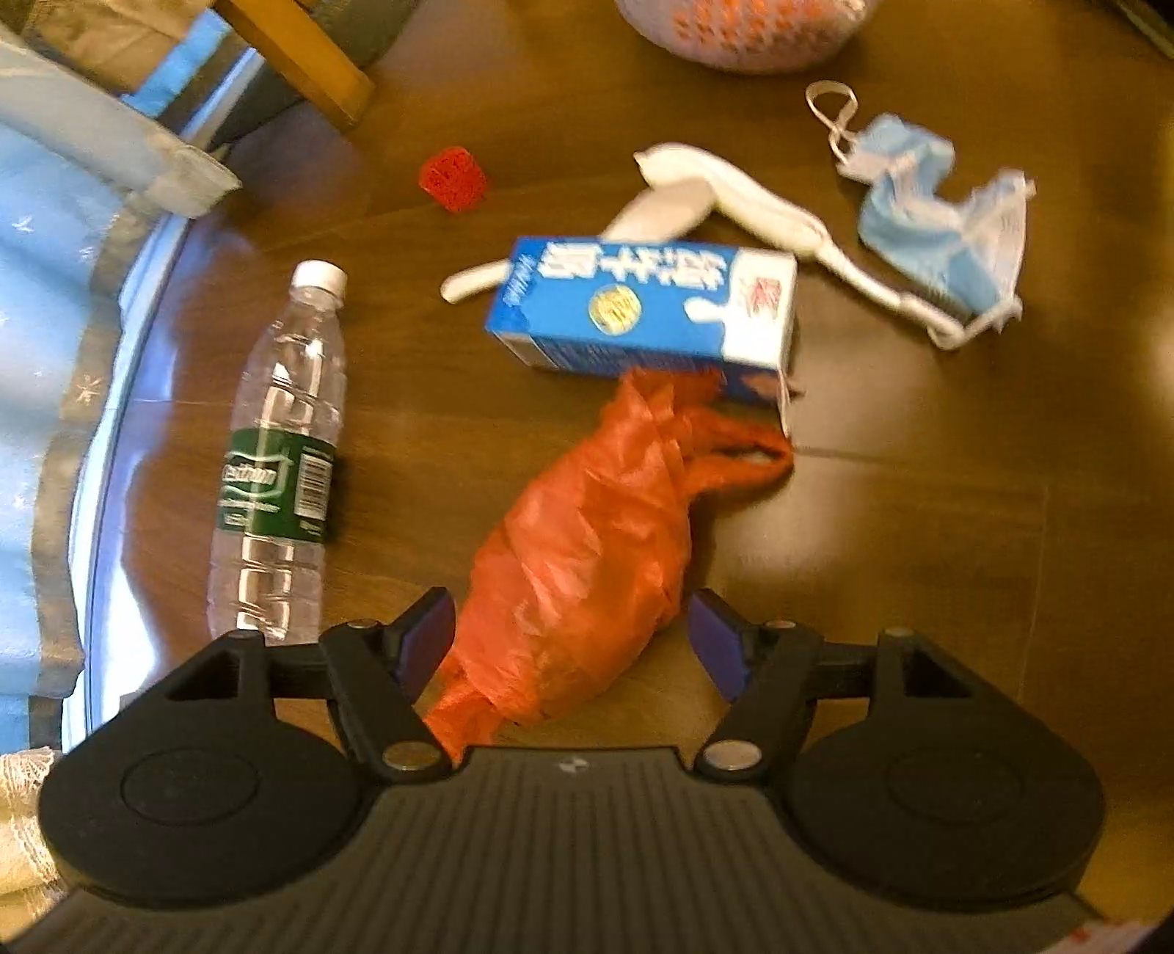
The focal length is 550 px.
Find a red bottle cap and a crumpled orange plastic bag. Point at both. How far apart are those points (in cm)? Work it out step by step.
Red bottle cap: at (453, 179), depth: about 29.1 cm
Crumpled orange plastic bag: at (588, 551), depth: about 16.6 cm
Gap across the image: about 21.4 cm
Depth gap = 29.1 - 16.6 = 12.5 cm
Total distance = sqrt(gap across the image^2 + depth gap^2) = sqrt(21.4^2 + 12.5^2) = 24.8 cm
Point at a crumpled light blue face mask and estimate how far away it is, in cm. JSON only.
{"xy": [947, 228], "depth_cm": 17.5}
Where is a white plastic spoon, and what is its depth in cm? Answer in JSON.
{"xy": [646, 221], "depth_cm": 24.4}
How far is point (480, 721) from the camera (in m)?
0.174
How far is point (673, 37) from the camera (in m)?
0.229
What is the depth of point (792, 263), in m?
0.185
